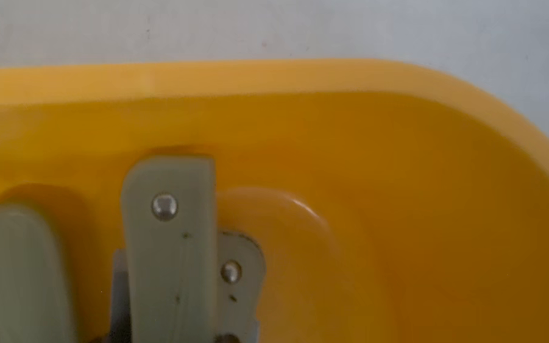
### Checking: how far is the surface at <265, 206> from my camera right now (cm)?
The camera is 12.7 cm from the surface at <265, 206>.

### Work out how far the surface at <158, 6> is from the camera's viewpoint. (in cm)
Approximately 12.6 cm.

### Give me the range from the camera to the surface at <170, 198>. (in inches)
The camera is 3.3 in from the surface at <170, 198>.

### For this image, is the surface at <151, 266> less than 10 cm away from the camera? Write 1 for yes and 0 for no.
1

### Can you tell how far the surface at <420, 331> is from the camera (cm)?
Its depth is about 12.9 cm.

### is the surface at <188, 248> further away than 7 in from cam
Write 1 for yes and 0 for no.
0

